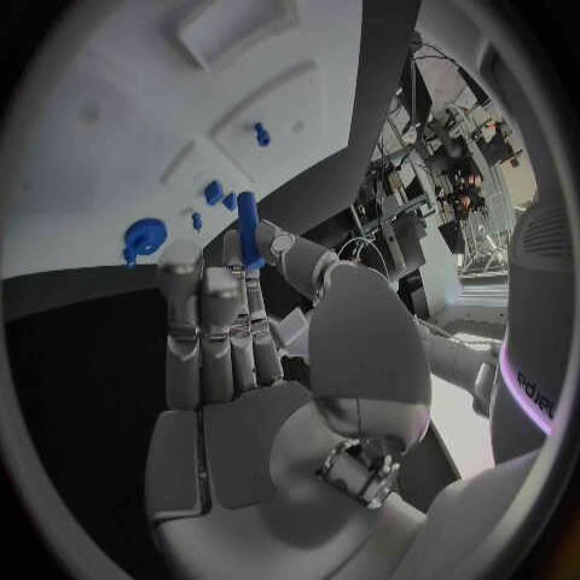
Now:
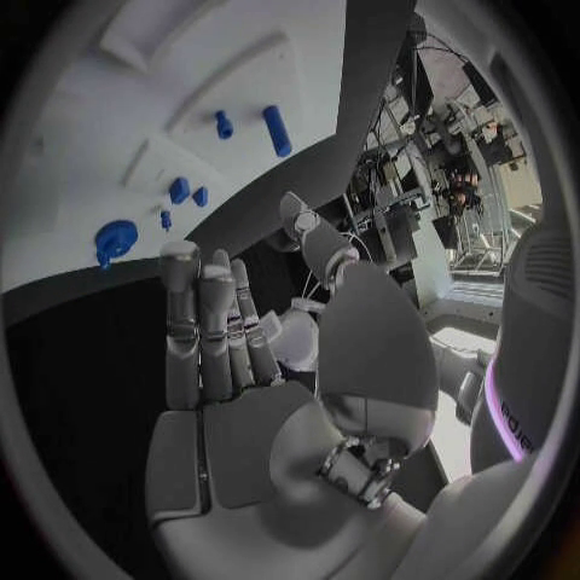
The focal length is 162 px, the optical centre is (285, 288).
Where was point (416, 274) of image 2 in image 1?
[424, 281]
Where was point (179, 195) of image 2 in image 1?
[213, 197]
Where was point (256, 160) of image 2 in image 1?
[281, 169]
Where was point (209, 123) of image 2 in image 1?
[248, 133]
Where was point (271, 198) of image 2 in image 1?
[288, 208]
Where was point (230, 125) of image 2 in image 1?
[267, 134]
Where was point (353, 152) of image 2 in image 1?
[361, 163]
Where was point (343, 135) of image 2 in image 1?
[353, 147]
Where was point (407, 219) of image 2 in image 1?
[414, 226]
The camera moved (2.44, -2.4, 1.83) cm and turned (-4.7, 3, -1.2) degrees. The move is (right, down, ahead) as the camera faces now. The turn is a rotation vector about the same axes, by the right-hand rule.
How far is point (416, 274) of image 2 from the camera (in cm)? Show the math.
Same point in image 1: (424, 281)
Lens distortion: too large to triangulate
Estimated depth ≈ 277.1 cm
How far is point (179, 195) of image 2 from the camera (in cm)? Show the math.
Same point in image 1: (213, 197)
Lens distortion: too large to triangulate
Estimated depth ≈ 14.0 cm
